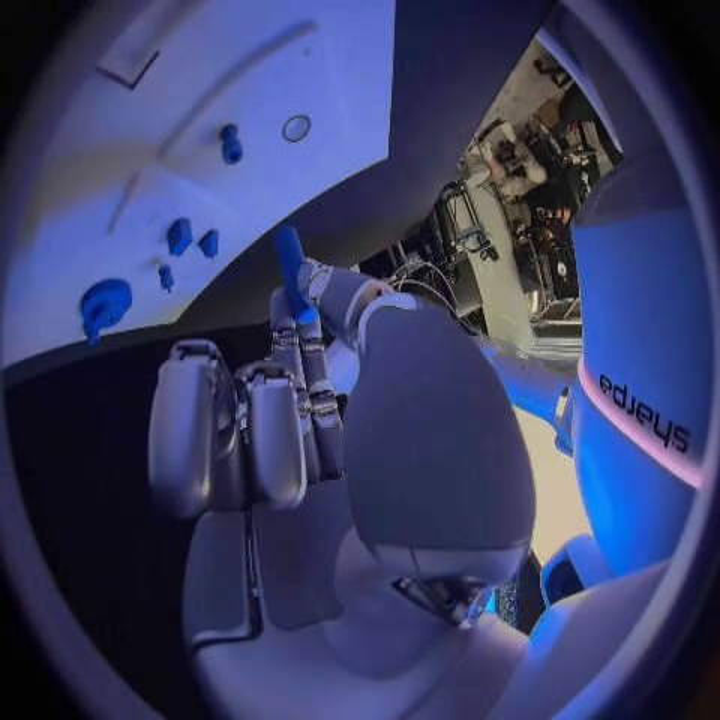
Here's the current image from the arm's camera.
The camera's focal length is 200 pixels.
Distance of point (381, 164) from the lens in m? Use a full sentence.
=> Seen from the camera, point (381, 164) lies at a depth of 0.209 m.
Compute the depth of point (404, 186) in camera coordinates. In m, please. Use a full sentence.
=> Point (404, 186) lies at roughly 0.289 m from the camera.
Depth of point (210, 185) from the viewer in m? Use a full sentence.
=> From where the picture was taken, point (210, 185) is about 0.111 m away.
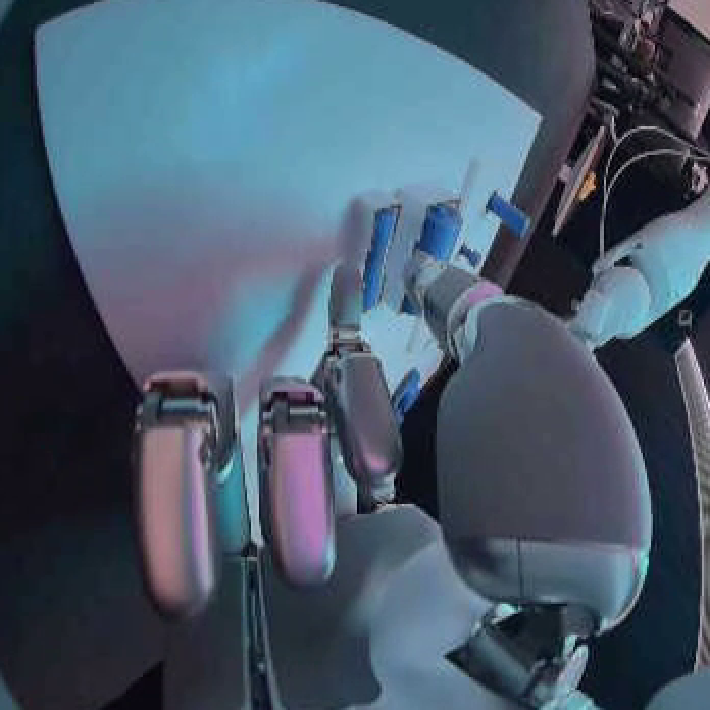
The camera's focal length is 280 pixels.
Distance of point (200, 192) from the lens in m? Use a full sentence.
=> Seen from the camera, point (200, 192) lies at a depth of 0.077 m.
Compute the depth of point (531, 129) in camera coordinates. In m, please. Use a full sentence.
=> Point (531, 129) lies at roughly 0.226 m from the camera.
Depth of point (431, 107) from the viewer in m? Use a full sentence.
=> From where the picture was taken, point (431, 107) is about 0.123 m away.
